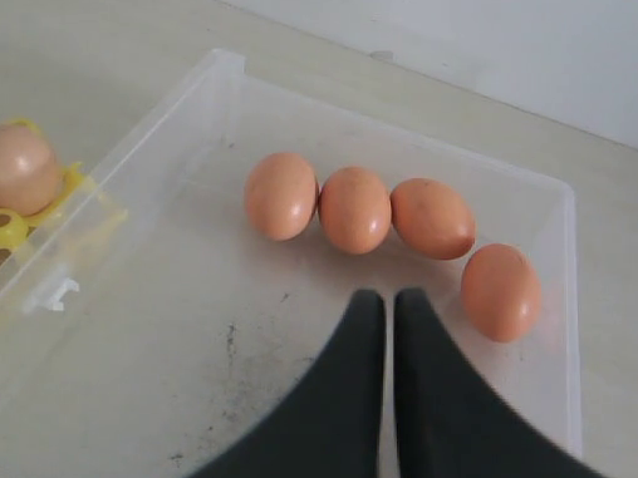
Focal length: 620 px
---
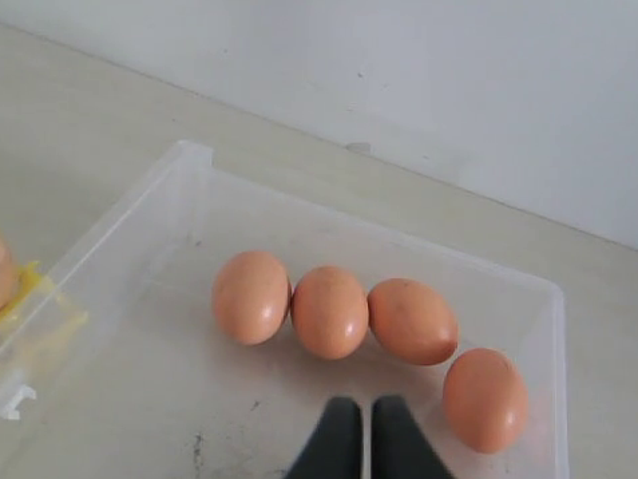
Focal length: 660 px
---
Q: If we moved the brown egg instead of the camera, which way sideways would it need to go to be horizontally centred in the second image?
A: left
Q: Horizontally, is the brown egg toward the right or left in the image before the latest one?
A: right
